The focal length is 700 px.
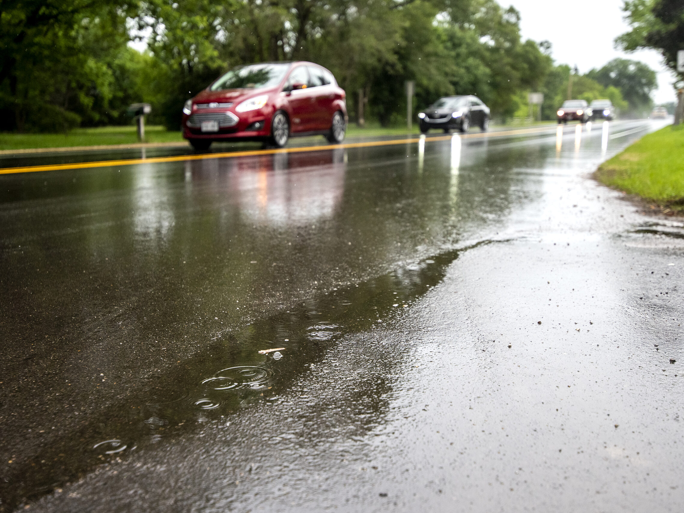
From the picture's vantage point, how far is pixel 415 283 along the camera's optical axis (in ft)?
15.0

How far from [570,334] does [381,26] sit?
33.5 meters

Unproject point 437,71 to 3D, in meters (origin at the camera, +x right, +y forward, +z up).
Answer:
(6.22, 45.22, 12.04)

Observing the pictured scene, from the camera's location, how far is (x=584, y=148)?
1895 cm

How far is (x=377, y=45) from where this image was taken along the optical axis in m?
33.6

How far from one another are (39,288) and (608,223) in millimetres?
5159

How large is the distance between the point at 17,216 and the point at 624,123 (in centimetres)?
5460

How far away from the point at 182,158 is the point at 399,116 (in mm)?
38564

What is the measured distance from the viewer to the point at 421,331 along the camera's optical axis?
357 centimetres

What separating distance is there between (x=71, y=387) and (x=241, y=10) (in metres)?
30.8

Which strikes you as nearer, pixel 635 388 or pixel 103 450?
pixel 103 450

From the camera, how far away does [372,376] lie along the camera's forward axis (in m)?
2.98

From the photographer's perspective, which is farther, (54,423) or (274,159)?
(274,159)

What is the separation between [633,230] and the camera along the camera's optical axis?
6.46m

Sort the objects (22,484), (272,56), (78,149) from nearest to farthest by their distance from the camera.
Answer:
(22,484)
(78,149)
(272,56)

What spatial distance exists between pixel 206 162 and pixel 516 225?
24.9ft

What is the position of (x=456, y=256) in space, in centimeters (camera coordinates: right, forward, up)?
(88, 535, 0)

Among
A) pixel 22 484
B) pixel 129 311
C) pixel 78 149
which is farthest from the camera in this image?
pixel 78 149

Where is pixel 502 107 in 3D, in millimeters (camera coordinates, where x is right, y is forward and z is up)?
(15050, 65256, 13940)

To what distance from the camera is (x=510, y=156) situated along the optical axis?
15.6 m

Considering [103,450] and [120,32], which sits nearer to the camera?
[103,450]

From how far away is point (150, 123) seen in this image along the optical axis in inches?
2239

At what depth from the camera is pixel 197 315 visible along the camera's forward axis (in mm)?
3809
